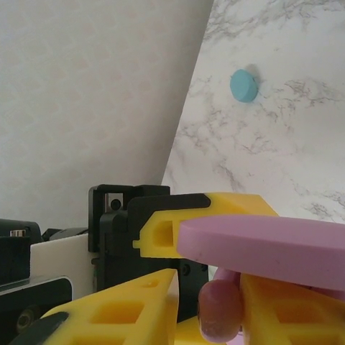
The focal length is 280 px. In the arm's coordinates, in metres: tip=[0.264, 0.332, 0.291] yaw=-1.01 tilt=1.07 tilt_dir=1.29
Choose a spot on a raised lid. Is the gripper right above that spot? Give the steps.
Raised lid: at (294, 251)
Going straight down, the gripper lands at: (209, 282)
Error right in the image ≈ 0.042 m
Error up in the image ≈ 0.010 m
Image right, in the arm's axes = (cos(yaw), sin(yaw)) = (cos(-1.01), sin(-1.01)) = (0.532, -0.847)
Image up, in the arm's axes = (-sin(yaw), cos(yaw)) = (0.847, 0.532)
Move = error right × image right + error up × image up = 0.042 × (0.532, -0.847) + 0.010 × (0.847, 0.532) = (0.031, -0.030) m
Goal = tip + move = (0.264, 0.332) + (0.031, -0.030) = (0.295, 0.302) m
Length of the move = √(0.031² + (-0.030)²) = 0.043 m
Lined up (within 0.02 m)? 0.043 ≥ 0.02, so no
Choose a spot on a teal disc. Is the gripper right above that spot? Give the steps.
Teal disc: at (243, 85)
Going straight down, the gripper lands at: (209, 282)
Error right in the image ≈ -0.215 m (as if seen from straight overhead; perspective puts the point's pixel right of the landing spot)
Error up in the image ≈ 0.277 m
Image right, in the arm's axes = (cos(yaw), sin(yaw)) = (cos(-1.01), sin(-1.01)) = (0.532, -0.847)
Image up, in the arm's axes = (-sin(yaw), cos(yaw)) = (0.847, 0.532)
Move = error right × image right + error up × image up = -0.215 × (0.532, -0.847) + 0.277 × (0.847, 0.532) = (0.120, 0.329) m
Goal = tip + move = (0.264, 0.332) + (0.120, 0.329) = (0.384, 0.661) m
Length of the move = √(0.120² + 0.329²) = 0.350 m
Lined up (within 0.02 m)? 0.350 ≥ 0.02, so no
